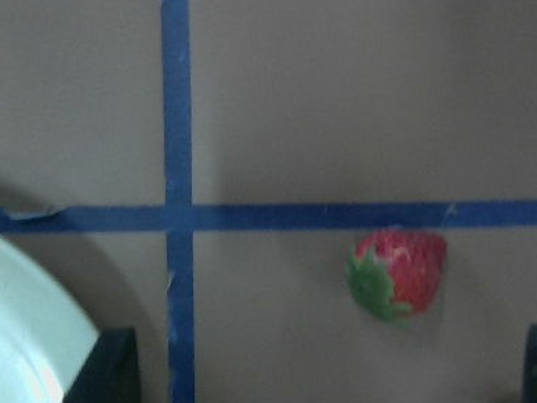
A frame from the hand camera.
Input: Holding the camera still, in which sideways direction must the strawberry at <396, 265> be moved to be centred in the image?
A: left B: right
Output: A: left
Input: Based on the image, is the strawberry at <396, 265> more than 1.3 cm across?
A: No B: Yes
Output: B: Yes
